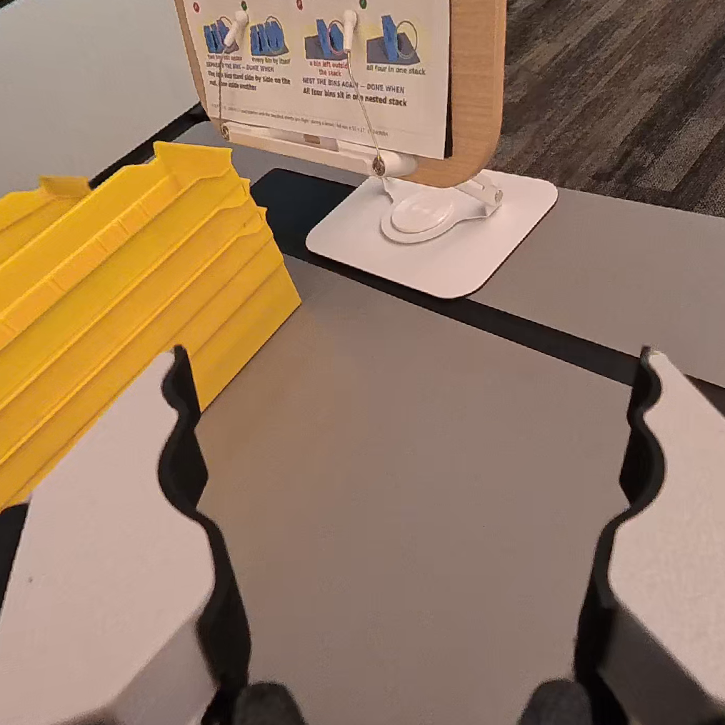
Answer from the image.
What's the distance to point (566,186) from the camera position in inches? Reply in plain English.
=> Somewhere near 66.7 in.
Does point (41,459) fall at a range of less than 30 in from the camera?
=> yes
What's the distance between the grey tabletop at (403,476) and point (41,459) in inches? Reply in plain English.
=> It's about 9.6 in.
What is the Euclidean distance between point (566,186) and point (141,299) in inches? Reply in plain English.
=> My estimate is 61.5 in.
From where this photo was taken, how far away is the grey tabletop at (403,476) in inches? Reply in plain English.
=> It's about 15.3 in away.
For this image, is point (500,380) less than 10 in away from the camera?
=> no
